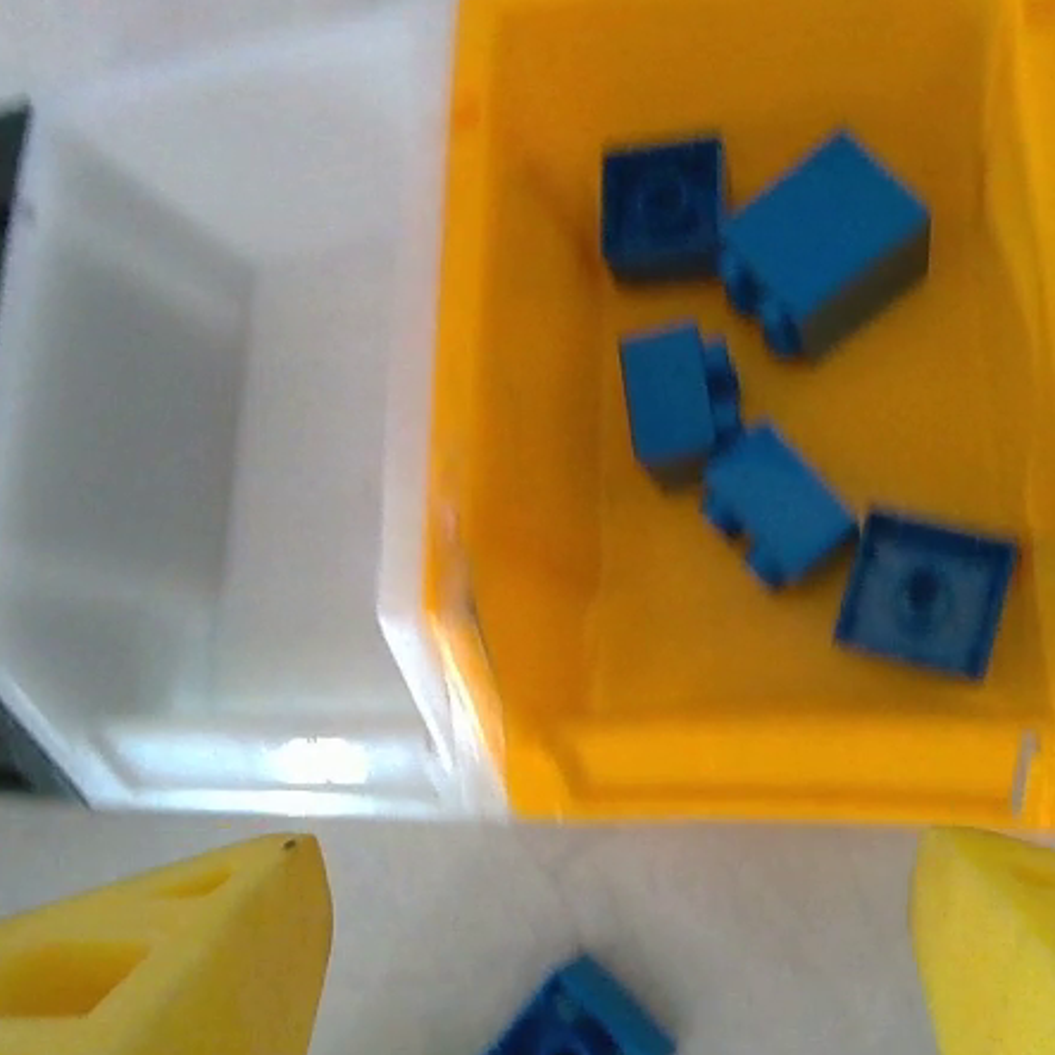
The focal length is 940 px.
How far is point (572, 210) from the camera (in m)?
0.24
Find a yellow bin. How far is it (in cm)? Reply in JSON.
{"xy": [637, 679], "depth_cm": 23.5}
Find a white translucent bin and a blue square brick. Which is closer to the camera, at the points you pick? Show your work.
White translucent bin: pixel (222, 256), depth ≈ 29.1 cm
Blue square brick: pixel (663, 191), depth ≈ 24.3 cm
Comparison: 24.3 < 29.1
Closer: blue square brick
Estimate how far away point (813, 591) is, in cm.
22.8
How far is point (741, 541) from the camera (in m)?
0.23
